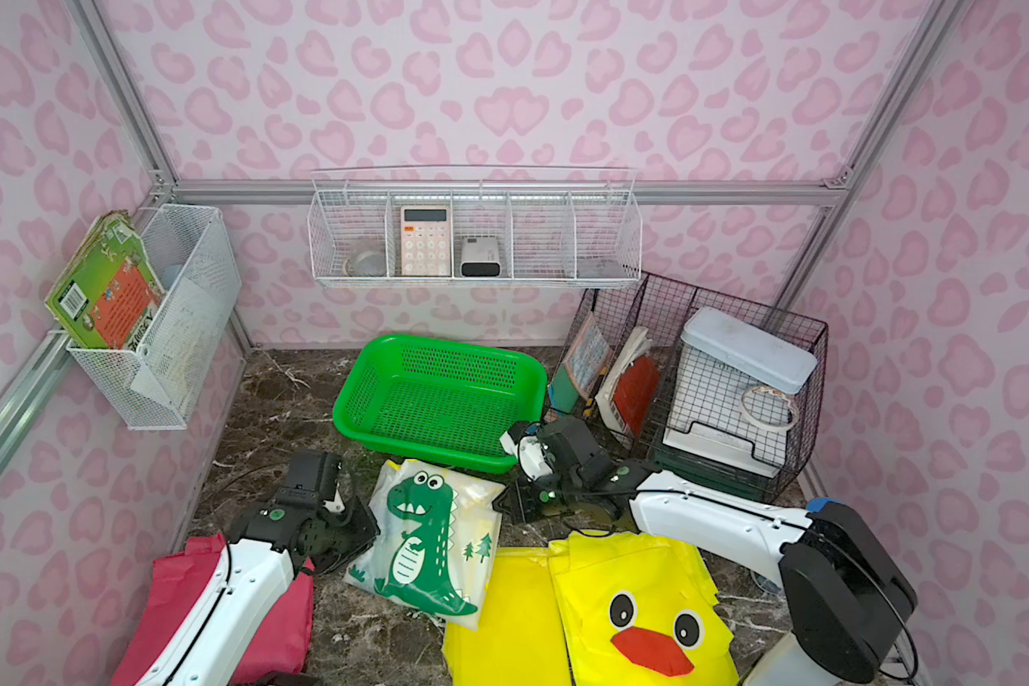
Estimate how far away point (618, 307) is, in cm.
109.7
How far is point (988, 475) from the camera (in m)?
0.74
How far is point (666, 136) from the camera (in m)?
0.92
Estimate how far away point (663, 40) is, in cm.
81.7
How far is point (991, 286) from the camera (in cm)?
73.2
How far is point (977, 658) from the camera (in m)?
0.75
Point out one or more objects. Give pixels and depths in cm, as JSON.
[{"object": "white wire shelf", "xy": [399, 225], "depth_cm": 95.0}, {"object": "colourful picture book", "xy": [587, 357], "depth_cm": 110.5}, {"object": "small grey white device", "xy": [479, 258], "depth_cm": 93.7}, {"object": "white paper sheet", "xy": [175, 360], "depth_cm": 83.7}, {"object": "white plastic lidded box", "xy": [734, 383], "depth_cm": 88.7}, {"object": "white round dish", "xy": [369, 263], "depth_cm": 94.5}]
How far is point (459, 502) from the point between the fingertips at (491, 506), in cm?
5.3
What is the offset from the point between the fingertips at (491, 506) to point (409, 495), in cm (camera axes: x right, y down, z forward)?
-13.0, -1.6, 0.5
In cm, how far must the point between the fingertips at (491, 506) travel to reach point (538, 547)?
13.5
